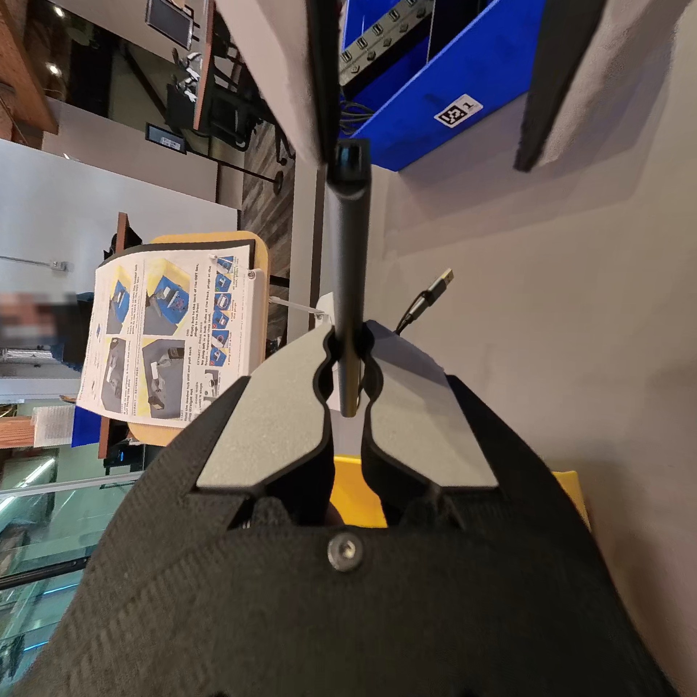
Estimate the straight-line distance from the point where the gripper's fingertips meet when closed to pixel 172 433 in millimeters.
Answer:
444

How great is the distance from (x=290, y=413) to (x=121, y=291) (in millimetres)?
585

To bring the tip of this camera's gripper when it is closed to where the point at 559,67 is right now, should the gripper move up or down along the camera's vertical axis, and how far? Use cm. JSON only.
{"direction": "up", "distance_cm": 3.3}

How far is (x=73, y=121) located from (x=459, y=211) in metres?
7.597

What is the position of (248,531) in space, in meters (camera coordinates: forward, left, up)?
(0.052, 0.018, -0.032)

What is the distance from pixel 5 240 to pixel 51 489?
9.257ft

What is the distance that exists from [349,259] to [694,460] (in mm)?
253

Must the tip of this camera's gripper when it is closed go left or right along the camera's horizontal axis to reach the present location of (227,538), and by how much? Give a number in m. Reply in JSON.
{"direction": "left", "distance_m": 0.021}

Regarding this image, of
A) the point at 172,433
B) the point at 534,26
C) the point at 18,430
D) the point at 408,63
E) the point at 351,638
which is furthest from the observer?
the point at 18,430

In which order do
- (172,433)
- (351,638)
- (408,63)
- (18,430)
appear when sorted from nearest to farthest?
(351,638) < (408,63) < (172,433) < (18,430)

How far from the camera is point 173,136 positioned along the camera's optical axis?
2.630m

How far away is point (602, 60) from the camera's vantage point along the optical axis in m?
0.042

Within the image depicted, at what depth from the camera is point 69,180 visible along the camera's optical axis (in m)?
3.605

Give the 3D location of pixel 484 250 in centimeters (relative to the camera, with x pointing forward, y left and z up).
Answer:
(30.7, -14.3, 10.3)

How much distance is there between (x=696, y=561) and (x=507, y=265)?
24.3cm

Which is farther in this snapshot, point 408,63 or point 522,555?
point 408,63

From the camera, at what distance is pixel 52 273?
3516mm

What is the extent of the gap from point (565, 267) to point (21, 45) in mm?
7320

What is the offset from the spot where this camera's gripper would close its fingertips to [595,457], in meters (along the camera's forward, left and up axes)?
(0.077, -0.185, -0.092)

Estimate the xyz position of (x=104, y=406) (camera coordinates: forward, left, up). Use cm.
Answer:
(51.3, 42.8, -10.2)

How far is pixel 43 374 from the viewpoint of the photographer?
11.124ft

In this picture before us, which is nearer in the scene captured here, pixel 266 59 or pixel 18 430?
pixel 266 59

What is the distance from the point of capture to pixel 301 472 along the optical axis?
0.221ft

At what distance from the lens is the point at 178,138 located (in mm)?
2650

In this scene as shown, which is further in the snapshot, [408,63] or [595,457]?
[408,63]

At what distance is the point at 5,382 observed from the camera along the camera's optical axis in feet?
9.442

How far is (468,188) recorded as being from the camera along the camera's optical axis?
0.329m
